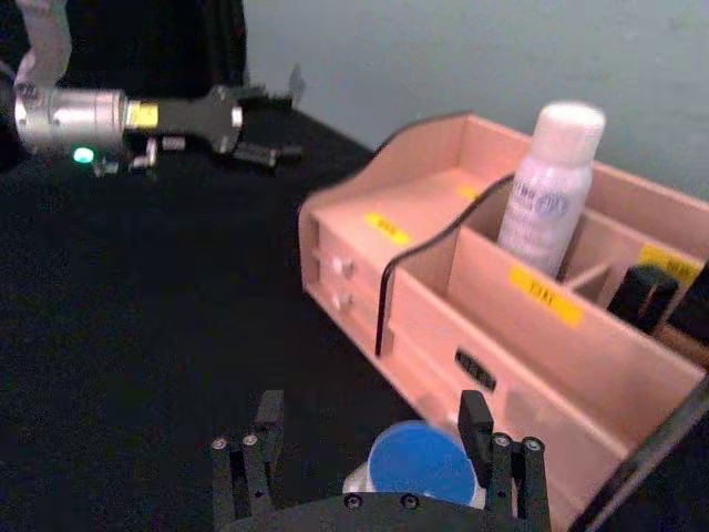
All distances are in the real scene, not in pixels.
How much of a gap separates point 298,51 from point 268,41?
0.398ft

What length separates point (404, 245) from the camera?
327mm

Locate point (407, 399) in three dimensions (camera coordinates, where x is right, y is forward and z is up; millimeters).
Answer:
(40, 311, -95)

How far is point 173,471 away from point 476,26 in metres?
0.507

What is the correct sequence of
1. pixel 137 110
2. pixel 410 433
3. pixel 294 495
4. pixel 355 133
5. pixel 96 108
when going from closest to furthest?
1. pixel 410 433
2. pixel 294 495
3. pixel 96 108
4. pixel 137 110
5. pixel 355 133

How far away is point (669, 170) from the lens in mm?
369

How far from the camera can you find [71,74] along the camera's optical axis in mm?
795

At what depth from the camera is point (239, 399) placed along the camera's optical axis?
310 mm

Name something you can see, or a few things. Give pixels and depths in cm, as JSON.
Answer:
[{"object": "jar", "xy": [418, 463], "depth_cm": 21.8}]

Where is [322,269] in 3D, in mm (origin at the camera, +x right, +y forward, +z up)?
(-26, 391, -3)

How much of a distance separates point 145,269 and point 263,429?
336 millimetres

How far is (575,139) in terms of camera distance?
0.782ft

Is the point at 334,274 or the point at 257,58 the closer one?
the point at 334,274

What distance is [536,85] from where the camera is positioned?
441mm

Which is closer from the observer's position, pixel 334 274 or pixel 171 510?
pixel 171 510

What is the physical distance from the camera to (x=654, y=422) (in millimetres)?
228

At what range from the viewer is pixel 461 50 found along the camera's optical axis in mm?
503

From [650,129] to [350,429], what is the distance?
352 millimetres
